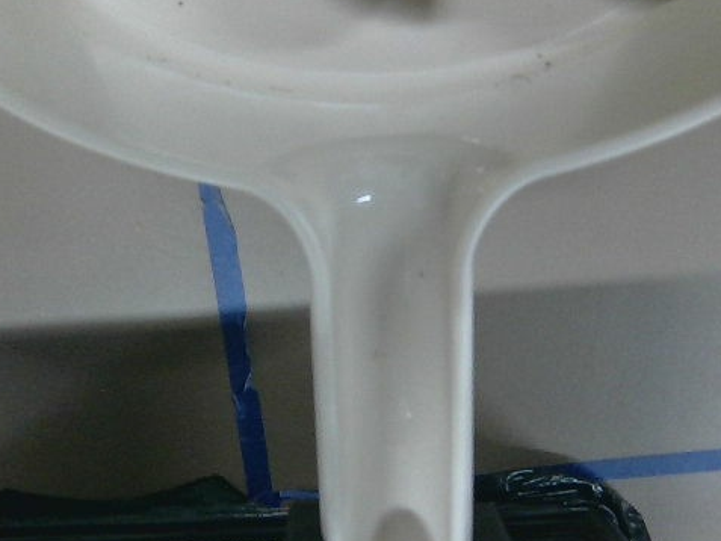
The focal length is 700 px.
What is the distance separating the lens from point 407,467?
13.2cm

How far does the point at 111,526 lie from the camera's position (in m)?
0.254

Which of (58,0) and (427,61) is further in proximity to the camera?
(427,61)

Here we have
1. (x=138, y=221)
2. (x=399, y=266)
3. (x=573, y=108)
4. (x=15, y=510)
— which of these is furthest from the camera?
(x=15, y=510)

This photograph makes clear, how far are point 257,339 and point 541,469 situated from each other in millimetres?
120

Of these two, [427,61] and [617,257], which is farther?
[617,257]

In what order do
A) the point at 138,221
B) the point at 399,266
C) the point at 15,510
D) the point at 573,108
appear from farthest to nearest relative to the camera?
the point at 15,510, the point at 138,221, the point at 573,108, the point at 399,266

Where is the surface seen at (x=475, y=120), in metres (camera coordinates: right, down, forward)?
(0.025, -0.033, 0.156)

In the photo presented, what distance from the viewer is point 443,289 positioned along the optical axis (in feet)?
0.428

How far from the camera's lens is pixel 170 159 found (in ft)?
0.433

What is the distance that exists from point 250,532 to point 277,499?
24 mm

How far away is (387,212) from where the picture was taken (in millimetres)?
132

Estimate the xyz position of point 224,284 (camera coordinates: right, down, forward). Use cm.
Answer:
(-4.7, 0.5, 24.4)

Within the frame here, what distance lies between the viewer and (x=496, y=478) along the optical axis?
265mm

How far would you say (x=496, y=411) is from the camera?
262 millimetres

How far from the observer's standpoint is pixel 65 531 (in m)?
0.252

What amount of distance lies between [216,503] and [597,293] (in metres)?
0.160

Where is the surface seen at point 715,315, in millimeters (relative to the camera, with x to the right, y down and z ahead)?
(128, 16, 256)

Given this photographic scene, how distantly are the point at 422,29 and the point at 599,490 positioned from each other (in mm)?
186

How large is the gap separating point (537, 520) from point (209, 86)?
18.8 cm

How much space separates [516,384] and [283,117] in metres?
0.152

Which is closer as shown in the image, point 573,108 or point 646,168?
point 573,108

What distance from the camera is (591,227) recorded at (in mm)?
244
